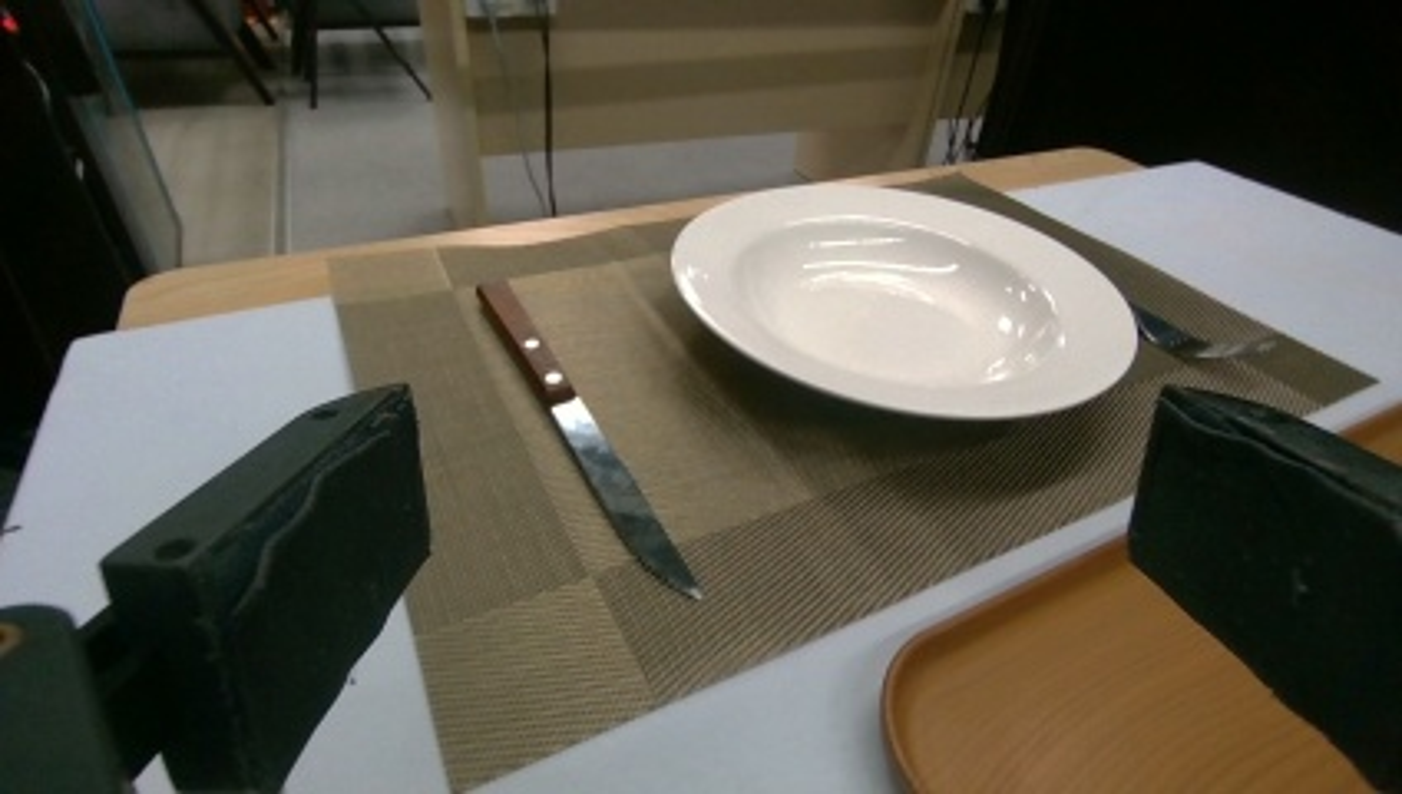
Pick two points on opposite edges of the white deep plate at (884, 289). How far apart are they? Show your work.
Actual size ≈ 20.7 cm
Edges: (672, 255), (1136, 348)
Apparent size = √((1136 - 672)² + (348 - 255)²) = 473 px
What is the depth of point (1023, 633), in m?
0.223
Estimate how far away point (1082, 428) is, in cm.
31.5
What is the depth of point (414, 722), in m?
0.193
